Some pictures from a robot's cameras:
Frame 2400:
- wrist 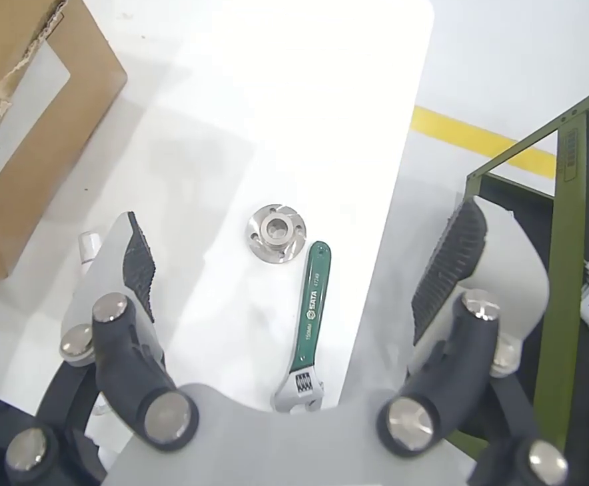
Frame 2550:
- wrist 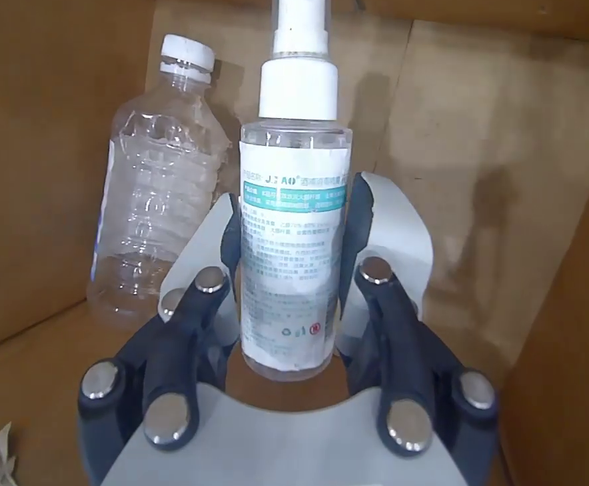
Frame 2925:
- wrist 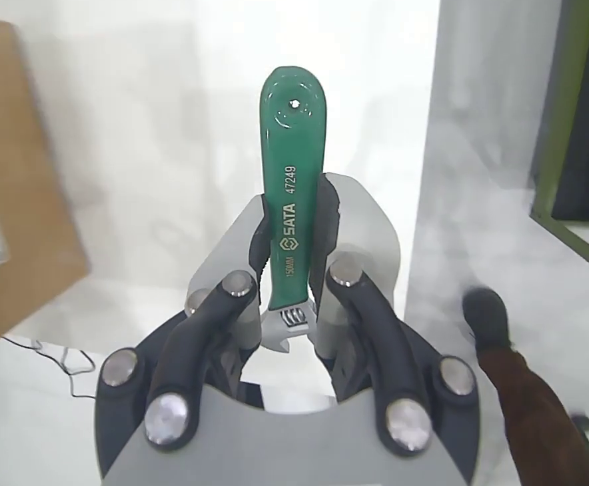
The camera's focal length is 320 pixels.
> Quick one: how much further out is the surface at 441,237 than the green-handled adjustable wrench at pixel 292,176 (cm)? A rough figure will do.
About 76 centimetres further away.
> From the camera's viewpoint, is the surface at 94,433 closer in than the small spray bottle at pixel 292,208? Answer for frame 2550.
yep
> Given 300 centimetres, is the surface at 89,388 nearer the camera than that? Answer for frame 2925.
yep
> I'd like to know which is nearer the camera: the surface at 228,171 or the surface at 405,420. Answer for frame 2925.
The surface at 405,420, by the look of it.
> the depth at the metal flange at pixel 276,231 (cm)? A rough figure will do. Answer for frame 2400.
Roughly 30 centimetres.
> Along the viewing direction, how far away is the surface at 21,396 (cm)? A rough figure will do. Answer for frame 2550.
It's 16 centimetres away.
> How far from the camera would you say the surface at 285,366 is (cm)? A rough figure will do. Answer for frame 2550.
Close to 12 centimetres.
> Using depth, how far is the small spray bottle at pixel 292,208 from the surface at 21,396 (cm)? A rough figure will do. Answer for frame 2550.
Close to 17 centimetres.
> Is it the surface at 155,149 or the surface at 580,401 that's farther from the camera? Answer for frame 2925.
The farther one is the surface at 580,401.
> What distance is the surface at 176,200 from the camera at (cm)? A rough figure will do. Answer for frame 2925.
The depth is 27 centimetres.
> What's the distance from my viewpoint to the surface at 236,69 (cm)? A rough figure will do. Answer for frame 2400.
34 centimetres or so.
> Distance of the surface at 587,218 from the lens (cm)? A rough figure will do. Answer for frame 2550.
16 centimetres or so.
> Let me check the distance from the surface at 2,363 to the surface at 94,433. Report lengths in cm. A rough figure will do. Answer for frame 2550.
About 16 centimetres, straight-line.
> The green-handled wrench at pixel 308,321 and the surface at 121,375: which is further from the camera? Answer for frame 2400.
I'd go with the green-handled wrench at pixel 308,321.
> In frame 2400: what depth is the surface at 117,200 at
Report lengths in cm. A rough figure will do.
Approximately 30 centimetres.
